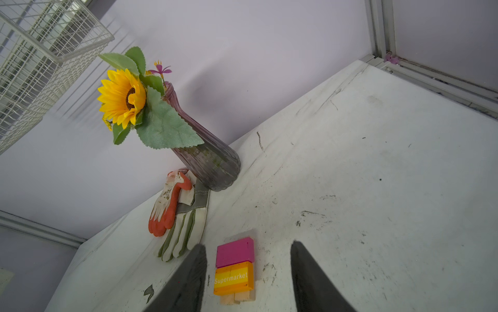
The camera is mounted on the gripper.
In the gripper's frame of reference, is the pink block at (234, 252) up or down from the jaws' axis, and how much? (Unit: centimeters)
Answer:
15.5 down
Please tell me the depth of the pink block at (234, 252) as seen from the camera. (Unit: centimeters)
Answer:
25.9
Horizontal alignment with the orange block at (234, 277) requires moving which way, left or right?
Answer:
left
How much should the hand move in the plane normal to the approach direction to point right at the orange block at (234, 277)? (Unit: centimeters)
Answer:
1.4 left, then 16.2 down
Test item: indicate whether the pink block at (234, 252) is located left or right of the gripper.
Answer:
left
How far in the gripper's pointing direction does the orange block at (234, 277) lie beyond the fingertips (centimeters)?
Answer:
7.8
